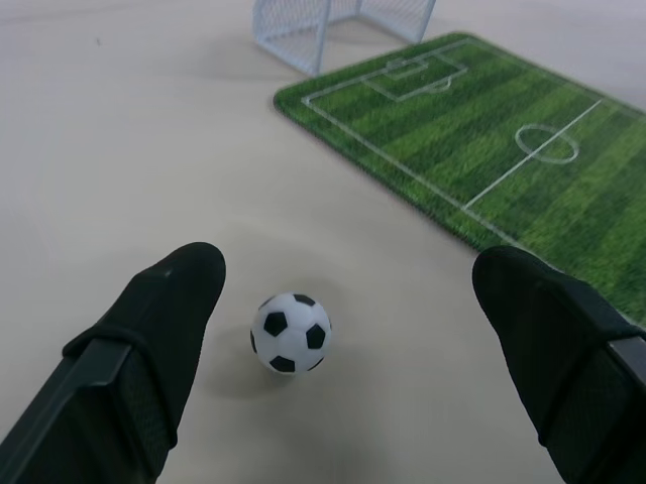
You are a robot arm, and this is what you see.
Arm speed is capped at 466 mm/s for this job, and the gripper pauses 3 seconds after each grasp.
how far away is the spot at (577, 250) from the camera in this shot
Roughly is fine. 160mm
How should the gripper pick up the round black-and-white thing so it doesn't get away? Close gently around its middle so it won't roll
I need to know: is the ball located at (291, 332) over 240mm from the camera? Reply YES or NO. NO
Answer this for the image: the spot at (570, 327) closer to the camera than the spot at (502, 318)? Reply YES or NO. YES
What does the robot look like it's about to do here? Probably pick up the small toy soccer ball
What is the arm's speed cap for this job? 466 mm/s
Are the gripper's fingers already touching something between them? No, the fingers are open and not touching anything.
